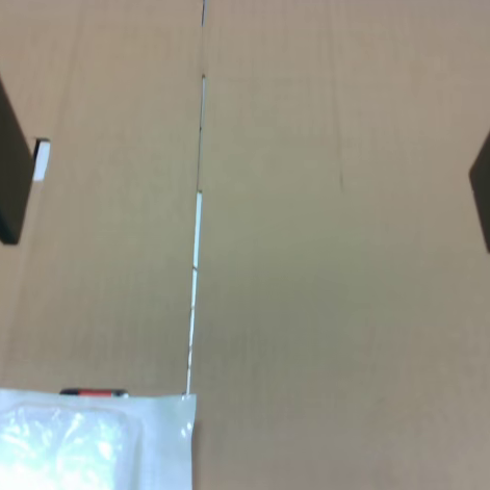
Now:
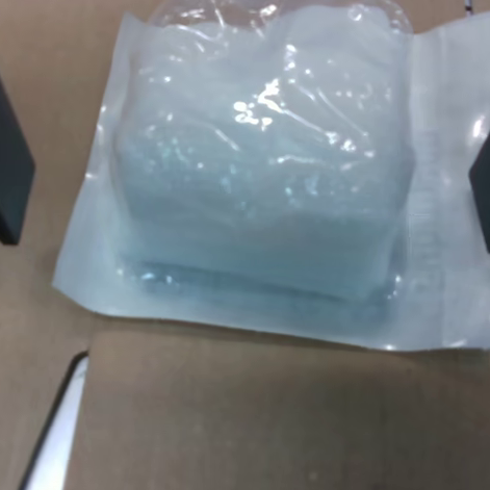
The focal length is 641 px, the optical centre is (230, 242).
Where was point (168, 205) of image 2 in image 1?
out of view
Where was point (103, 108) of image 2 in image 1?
out of view
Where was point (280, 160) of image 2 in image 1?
out of view
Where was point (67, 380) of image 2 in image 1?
out of view
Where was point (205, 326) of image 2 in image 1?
out of view
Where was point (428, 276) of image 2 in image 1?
out of view
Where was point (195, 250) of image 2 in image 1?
out of view
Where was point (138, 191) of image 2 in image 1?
out of view
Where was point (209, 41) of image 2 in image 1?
[23, 439]
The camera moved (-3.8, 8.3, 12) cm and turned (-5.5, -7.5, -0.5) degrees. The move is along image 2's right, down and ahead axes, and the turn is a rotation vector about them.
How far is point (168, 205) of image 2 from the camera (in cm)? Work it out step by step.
Same point in image 1: out of view, so can't triangulate
Estimated depth ≈ 11.3 cm
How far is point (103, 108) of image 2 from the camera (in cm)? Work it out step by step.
Same point in image 1: out of view, so can't triangulate
Estimated depth ≈ 14.6 cm
